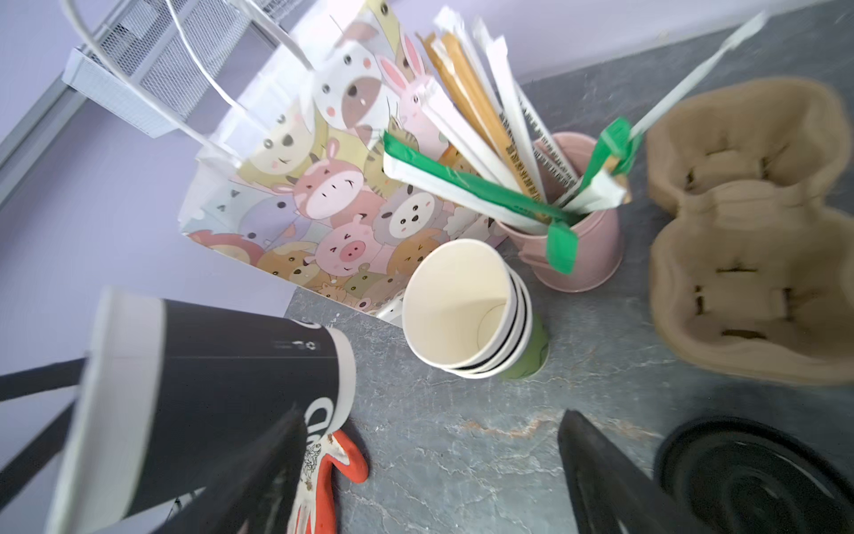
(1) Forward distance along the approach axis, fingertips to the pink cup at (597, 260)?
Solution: Approximately 0.166 meters.
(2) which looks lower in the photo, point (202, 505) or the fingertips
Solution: Point (202, 505) is lower in the photo.
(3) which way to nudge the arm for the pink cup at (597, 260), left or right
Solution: My answer: right.
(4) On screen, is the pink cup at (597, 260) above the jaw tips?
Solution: Yes.
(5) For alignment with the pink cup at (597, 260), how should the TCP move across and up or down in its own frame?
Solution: Go 0.141 meters right and 0.026 meters down.
